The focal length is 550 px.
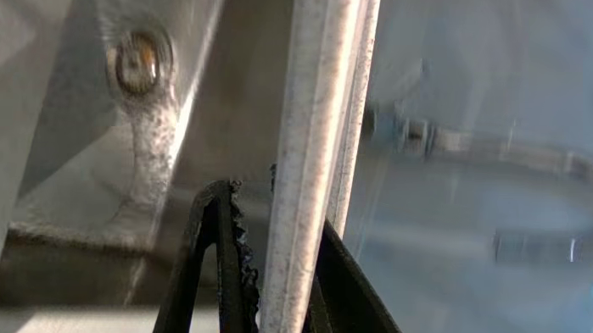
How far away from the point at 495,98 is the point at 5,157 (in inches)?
22.77

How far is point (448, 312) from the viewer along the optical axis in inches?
26.75

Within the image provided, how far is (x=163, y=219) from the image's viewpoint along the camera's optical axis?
2.432 ft

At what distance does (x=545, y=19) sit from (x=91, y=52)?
20.95 inches

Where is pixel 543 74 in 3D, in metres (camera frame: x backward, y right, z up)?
(-0.699, 0.280, 0.103)

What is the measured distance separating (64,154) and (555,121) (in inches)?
22.05

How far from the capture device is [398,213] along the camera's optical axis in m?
0.72

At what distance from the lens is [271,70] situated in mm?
731

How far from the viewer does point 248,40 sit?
0.75 m

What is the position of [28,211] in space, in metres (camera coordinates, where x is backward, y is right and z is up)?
(-0.566, -0.296, -0.048)

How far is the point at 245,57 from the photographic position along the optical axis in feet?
2.46

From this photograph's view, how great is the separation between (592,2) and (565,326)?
36.7 centimetres

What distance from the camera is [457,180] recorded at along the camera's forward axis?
2.320ft

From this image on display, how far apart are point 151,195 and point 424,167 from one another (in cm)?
35.6

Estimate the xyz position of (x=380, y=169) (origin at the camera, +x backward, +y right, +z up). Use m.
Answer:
(-0.736, 0.104, -0.005)

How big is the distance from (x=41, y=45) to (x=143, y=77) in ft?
1.22

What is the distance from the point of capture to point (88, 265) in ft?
1.77

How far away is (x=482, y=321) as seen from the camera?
0.66m
